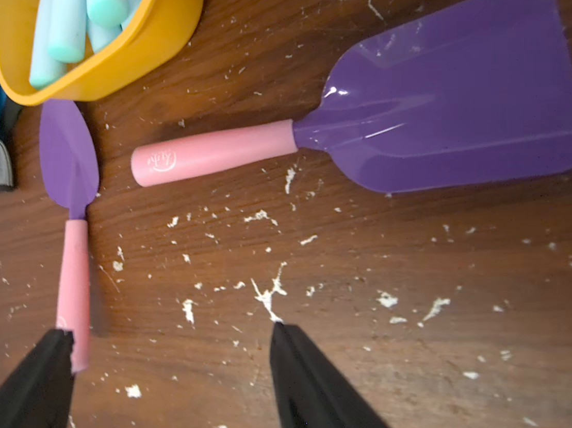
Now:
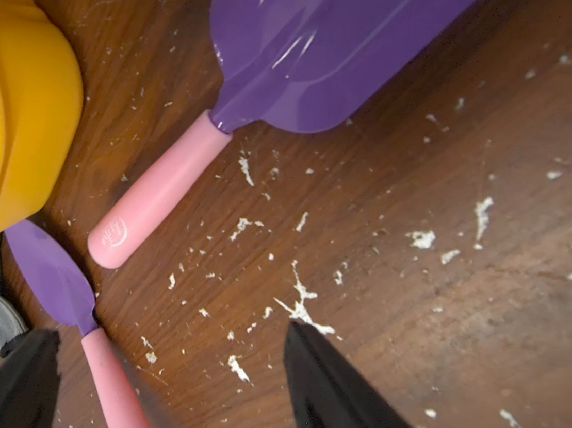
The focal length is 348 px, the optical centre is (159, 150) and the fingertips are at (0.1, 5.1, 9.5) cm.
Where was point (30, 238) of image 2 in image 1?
[63, 117]
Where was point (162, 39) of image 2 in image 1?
[285, 43]
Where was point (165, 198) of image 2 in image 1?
[216, 161]
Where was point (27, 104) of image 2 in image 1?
[155, 22]
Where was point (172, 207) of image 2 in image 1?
[216, 170]
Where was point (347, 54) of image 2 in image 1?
[420, 151]
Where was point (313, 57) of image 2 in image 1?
[393, 137]
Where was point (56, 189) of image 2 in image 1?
[114, 94]
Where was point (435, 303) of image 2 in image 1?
[367, 344]
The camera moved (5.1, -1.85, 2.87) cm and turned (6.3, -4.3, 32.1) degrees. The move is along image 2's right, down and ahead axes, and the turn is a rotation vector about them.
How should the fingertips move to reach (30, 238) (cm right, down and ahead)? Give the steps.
Match in image 1: (63, 117)
Lens distortion: small
Without the rotation = (63, 117) rotated by (-6.3, 4.3, -32.1) degrees = (97, 202)
Parallax in x = 97 − 30 = 67 px
Pixels from centre = 97 − 159 = -62 px
Depth = (focal length × move right − pixels from centre × move ahead) ÷ parallax = (348 × 5.1 − (-62) × 2.87) ÷ 67 = (1774.8 − (-177.94)) ÷ 67 = 1952.74 ÷ 67 = 29.1 cm
Right of the camera ≈ -10.9 cm
Down from the camera ≈ 6.9 cm
Offset = (right, down, depth) − fingertips = (-10.9, 6.9, 29.1) − (0.1, 5.1, 9.5) = (-11.0, 1.8, 19.6) cm
Between the fingers? no
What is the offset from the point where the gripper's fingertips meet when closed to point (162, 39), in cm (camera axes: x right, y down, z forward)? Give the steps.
Match in image 1: (285, 43)
Lens distortion: small
Without the rotation = (285, 43) rotated by (-6.3, 4.3, -32.1) degrees = (243, 24)
Parallax in x = 243 − 162 = 81 px
Pixels from centre = 243 − 159 = 84 px
Depth = (focal length × move right − pixels from centre × move ahead) ÷ parallax = (348 × 5.1 − 84 × 2.87) ÷ 81 = (1774.8 − 241.08) ÷ 81 = 1533.72 ÷ 81 = 18.9 cm
Right of the camera ≈ 0.2 cm
Down from the camera ≈ -5.7 cm
Offset = (right, down, depth) − fingertips = (0.2, -5.7, 18.9) − (0.1, 5.1, 9.5) = (0.1, -10.8, 9.4) cm
Between the fingers? no
